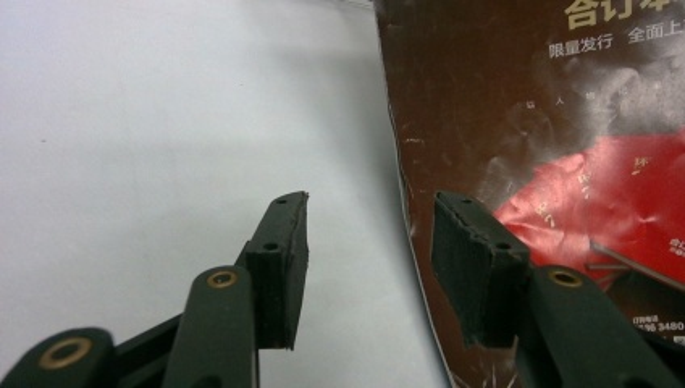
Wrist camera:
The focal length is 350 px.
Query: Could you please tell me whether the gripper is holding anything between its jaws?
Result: No, the space between the jaws has nothing gripped in it.
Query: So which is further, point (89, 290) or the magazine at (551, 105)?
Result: The magazine at (551, 105)
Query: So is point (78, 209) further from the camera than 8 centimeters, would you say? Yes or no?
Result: Yes
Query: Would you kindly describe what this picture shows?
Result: An open black gripper is positioned over a pale surface, with a brown and red printed cover bearing Chinese text on the right.
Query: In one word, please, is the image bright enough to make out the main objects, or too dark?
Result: Bright
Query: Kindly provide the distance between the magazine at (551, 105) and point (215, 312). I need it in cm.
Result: 14.7 centimeters
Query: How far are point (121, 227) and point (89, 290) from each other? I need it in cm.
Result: 2.4 centimeters
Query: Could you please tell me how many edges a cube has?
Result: Twelve edges
